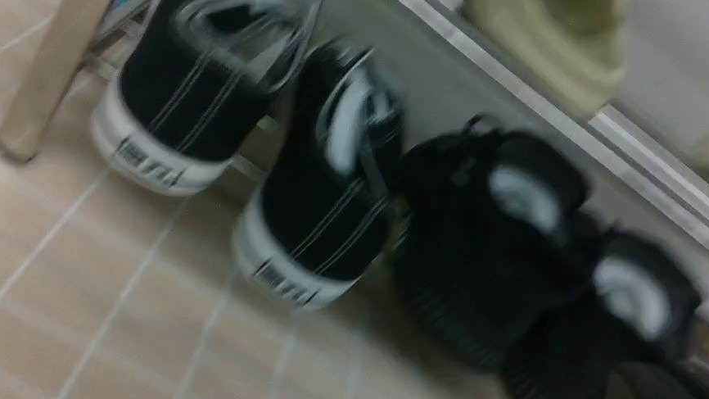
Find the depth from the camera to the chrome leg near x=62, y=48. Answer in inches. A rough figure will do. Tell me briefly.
Around 15 inches.
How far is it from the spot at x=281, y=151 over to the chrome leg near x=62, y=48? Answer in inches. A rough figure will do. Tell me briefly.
Close to 5 inches.
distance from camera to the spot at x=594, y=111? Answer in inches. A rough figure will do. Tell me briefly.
Looks like 16 inches.
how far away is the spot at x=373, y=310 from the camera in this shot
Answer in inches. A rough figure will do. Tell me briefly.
That's 21 inches.
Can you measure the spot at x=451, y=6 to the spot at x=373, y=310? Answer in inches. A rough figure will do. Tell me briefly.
Approximately 9 inches.
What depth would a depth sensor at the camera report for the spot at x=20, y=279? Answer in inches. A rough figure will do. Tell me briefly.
Depth: 14 inches.
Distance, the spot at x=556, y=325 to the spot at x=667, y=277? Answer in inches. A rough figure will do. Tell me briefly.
3 inches or so.
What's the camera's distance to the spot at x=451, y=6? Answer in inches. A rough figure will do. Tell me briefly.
The spot at x=451, y=6 sits about 15 inches away.
